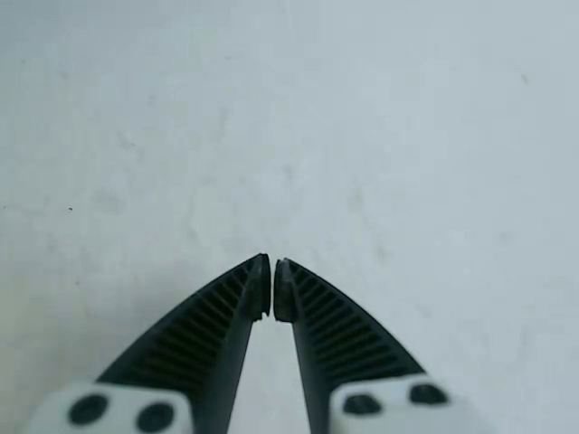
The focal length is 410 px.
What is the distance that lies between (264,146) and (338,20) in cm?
11.9

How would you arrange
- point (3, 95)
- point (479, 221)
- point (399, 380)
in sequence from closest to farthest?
point (399, 380), point (479, 221), point (3, 95)

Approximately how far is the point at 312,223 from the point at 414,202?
58 millimetres

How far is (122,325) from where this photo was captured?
197 mm

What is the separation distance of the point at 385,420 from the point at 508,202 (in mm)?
190

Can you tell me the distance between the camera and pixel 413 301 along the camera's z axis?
20.3 centimetres

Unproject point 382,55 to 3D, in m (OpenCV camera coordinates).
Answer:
(0.057, -0.109, 0.276)

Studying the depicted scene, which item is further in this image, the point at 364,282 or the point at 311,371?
the point at 364,282

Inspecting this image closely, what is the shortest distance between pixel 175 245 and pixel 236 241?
32 mm

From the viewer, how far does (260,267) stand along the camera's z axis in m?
0.13

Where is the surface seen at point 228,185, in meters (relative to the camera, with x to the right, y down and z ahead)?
(-0.040, -0.018, 0.231)

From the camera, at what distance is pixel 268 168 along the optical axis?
0.24 m

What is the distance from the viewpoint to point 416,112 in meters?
0.26

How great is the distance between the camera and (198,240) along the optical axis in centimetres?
21.6

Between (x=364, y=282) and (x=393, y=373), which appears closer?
(x=393, y=373)

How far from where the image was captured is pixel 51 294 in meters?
0.20

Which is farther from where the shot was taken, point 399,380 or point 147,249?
point 147,249

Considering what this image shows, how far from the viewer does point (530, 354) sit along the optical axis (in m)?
0.19

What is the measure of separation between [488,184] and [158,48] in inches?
9.01

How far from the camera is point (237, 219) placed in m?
0.22

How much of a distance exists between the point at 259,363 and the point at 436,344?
0.08 m

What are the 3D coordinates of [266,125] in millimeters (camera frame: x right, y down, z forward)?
(-20, -57, 250)

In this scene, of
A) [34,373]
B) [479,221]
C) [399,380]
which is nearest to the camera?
[399,380]
